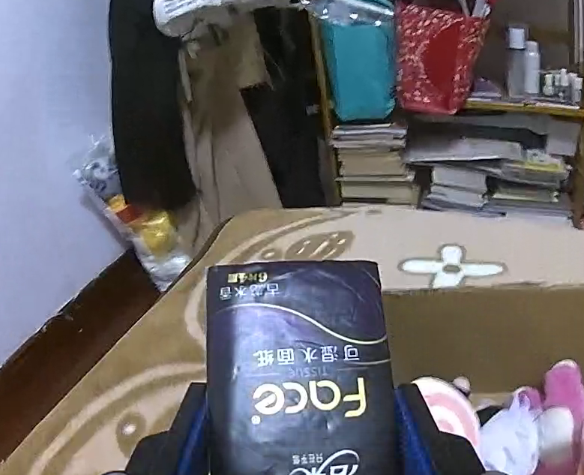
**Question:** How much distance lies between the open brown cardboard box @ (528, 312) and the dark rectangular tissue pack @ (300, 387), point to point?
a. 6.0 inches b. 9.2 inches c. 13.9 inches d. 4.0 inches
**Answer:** b. 9.2 inches

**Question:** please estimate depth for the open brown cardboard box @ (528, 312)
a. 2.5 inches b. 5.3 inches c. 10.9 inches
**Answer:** c. 10.9 inches

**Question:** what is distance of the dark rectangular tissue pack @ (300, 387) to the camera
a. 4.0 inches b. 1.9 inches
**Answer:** a. 4.0 inches

